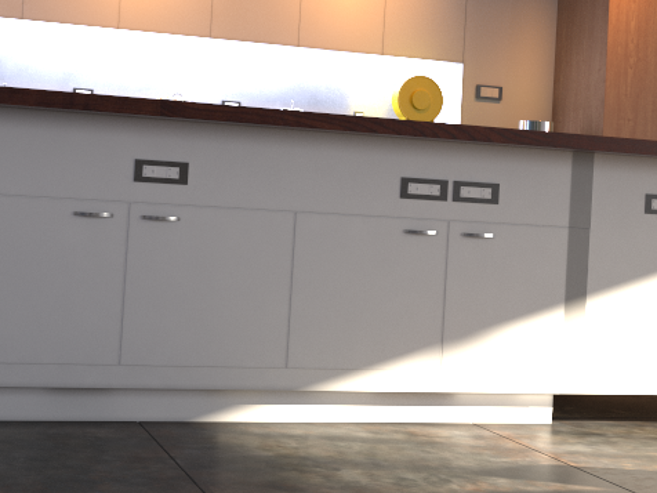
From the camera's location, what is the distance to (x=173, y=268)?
12.0ft

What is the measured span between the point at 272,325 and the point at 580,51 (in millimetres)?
3614

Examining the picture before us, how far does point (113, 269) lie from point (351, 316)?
76 centimetres

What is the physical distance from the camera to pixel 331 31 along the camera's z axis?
6.58m

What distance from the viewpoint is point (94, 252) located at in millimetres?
3586

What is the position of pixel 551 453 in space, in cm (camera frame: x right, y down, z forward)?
(65, 60, 362)

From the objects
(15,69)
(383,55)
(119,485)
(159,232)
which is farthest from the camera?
(383,55)

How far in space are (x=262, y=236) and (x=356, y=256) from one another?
1.03ft

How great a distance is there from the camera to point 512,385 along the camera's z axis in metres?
4.05

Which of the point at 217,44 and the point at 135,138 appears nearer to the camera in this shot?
the point at 135,138

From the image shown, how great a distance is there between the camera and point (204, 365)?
3710 mm

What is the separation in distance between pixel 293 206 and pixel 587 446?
1151 millimetres

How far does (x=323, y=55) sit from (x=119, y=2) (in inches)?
48.4

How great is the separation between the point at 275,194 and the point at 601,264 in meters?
1.16

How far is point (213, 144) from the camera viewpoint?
3.69 metres

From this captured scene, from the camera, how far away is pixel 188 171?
3.67 meters

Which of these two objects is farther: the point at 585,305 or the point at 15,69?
the point at 15,69

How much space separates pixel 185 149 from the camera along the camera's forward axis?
3.66 m

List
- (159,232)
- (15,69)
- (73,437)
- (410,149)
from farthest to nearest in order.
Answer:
(15,69), (410,149), (159,232), (73,437)

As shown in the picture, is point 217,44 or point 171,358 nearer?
point 171,358

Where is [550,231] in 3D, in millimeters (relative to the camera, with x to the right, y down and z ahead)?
(731, -52, 4063)

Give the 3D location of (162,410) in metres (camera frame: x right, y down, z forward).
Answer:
(-0.51, 0.50, 3.73)

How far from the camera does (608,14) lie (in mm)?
6491
